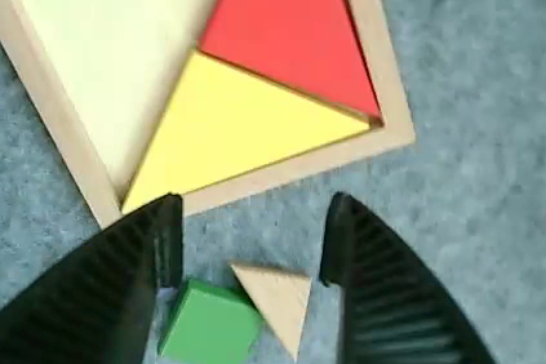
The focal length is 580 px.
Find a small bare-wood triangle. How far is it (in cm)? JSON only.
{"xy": [279, 300], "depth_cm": 23.1}
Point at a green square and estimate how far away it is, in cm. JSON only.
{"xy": [209, 324], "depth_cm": 23.6}
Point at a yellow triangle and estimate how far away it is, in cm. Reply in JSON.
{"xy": [232, 121], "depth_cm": 20.3}
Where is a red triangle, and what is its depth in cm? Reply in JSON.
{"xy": [289, 5], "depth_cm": 18.8}
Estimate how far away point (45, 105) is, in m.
0.20
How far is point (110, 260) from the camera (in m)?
0.10
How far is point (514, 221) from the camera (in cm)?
23.3
